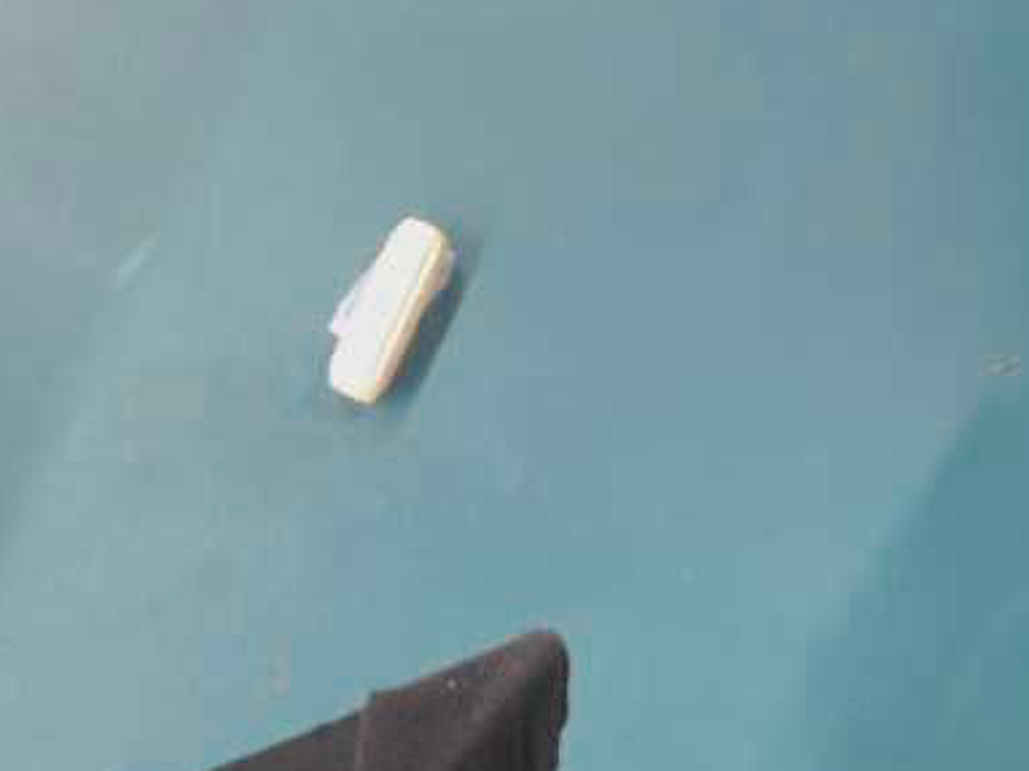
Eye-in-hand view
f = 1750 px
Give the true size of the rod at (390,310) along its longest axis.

About 0.9 inches.

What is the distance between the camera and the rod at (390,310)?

About 8.3 inches.

